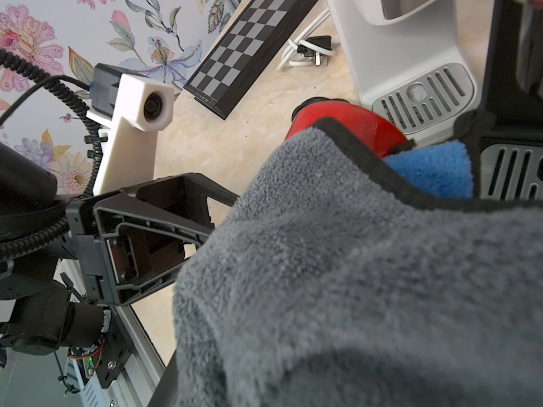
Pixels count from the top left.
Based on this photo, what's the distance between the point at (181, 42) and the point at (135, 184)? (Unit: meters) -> 0.674 meters.
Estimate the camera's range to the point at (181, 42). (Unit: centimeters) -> 74.3 centimeters.
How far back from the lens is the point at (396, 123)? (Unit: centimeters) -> 32.1 centimeters.
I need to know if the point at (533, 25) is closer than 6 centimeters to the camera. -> No.
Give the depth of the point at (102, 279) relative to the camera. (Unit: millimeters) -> 174 millimeters.
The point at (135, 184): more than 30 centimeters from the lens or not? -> No.
